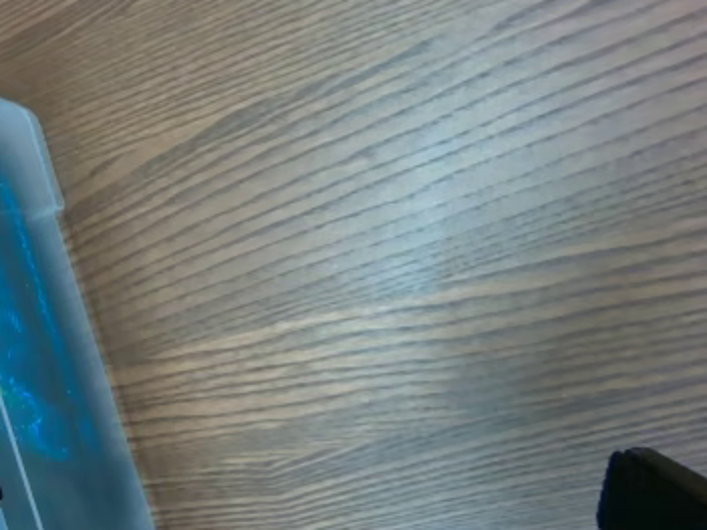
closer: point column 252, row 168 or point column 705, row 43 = point column 705, row 43
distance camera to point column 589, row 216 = 327 millimetres
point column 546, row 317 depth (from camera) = 334 millimetres
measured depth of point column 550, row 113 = 327 millimetres
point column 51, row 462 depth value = 308 millimetres
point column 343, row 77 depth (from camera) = 348 millimetres
